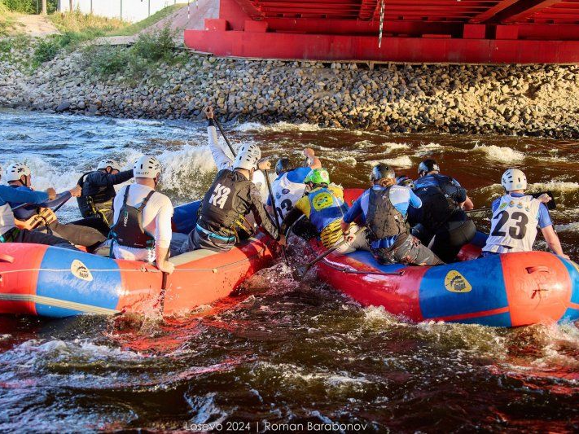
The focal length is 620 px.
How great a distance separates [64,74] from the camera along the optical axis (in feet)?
84.0

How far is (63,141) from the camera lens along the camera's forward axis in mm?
16366

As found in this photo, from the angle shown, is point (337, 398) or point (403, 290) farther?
point (403, 290)

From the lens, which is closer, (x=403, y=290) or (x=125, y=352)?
(x=125, y=352)

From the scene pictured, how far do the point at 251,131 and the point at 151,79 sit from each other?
7167mm

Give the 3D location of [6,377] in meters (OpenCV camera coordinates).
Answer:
(-2.09, 1.18, 4.55)

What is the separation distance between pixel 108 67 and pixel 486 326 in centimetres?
2177

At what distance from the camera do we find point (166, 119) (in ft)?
68.5

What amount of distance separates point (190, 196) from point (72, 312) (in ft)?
20.6

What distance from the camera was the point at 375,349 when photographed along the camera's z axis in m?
5.40

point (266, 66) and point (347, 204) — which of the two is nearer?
point (347, 204)

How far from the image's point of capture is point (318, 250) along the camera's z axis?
7454 millimetres

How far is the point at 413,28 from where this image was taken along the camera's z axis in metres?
22.0

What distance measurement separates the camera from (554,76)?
20.6m

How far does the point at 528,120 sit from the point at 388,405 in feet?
53.5

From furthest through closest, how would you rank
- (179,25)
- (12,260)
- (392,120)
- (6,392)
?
1. (179,25)
2. (392,120)
3. (12,260)
4. (6,392)

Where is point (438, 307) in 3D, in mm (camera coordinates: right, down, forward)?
(1387, 841, 5822)

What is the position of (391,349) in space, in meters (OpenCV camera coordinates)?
(0.88, 1.15, 5.40)

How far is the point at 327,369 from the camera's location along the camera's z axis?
4.97 metres

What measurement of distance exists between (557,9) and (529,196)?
1532cm

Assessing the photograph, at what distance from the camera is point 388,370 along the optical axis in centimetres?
500

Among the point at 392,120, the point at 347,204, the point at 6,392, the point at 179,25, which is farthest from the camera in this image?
the point at 179,25

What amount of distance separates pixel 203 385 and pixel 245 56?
18.8 metres
